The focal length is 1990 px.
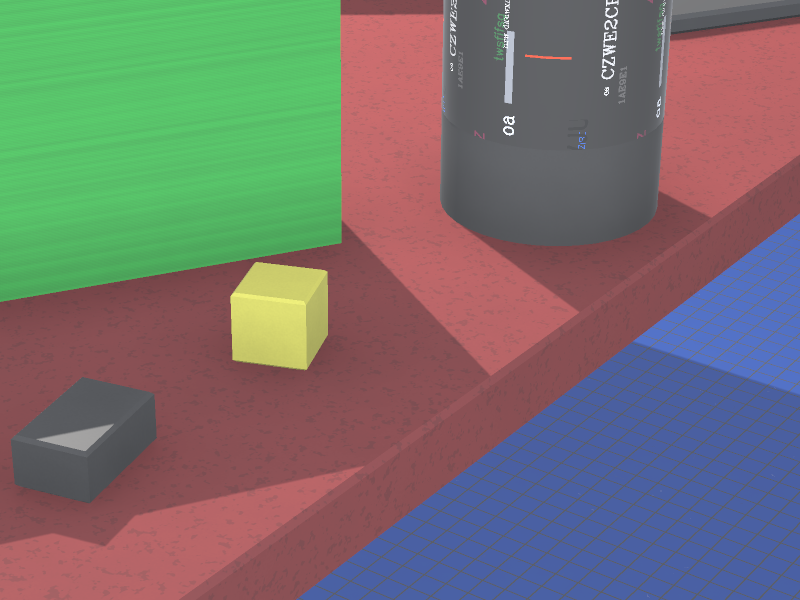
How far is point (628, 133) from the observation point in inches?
29.75

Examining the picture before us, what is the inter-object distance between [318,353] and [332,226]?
8.9 centimetres

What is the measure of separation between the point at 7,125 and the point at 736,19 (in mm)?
438

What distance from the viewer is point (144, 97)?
710 millimetres

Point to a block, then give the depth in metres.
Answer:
(279,315), 0.669 metres

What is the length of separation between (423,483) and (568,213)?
0.154 m

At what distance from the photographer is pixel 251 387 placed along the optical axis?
66.7 centimetres

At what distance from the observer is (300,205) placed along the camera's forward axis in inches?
29.68

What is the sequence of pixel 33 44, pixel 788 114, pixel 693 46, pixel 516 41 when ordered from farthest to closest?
pixel 693 46 → pixel 788 114 → pixel 516 41 → pixel 33 44

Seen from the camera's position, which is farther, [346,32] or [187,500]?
[346,32]

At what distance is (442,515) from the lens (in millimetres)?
1747

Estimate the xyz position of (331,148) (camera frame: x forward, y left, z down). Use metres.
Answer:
(0.749, 0.026, -0.057)

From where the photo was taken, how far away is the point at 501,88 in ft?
2.444

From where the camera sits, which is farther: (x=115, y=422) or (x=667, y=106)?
(x=667, y=106)

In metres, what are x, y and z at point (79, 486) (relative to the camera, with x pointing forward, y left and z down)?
(0.599, 0.097, 0.056)

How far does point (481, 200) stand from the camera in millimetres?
771

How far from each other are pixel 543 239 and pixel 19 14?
8.59 inches

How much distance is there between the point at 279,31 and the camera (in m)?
0.720
